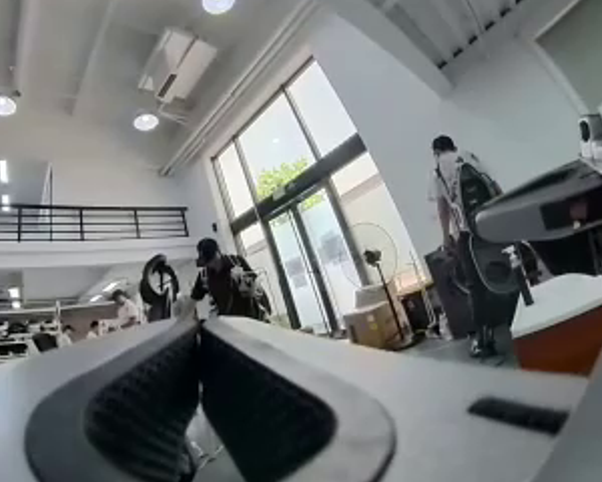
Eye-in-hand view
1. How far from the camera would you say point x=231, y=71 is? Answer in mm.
5067 mm
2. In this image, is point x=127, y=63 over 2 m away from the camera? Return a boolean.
True
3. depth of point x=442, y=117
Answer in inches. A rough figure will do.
136 in
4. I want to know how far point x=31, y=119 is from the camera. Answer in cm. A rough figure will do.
418 cm
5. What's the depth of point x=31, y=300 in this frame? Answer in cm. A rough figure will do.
498 cm
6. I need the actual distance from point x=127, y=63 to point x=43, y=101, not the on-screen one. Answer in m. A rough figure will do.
2.08 m
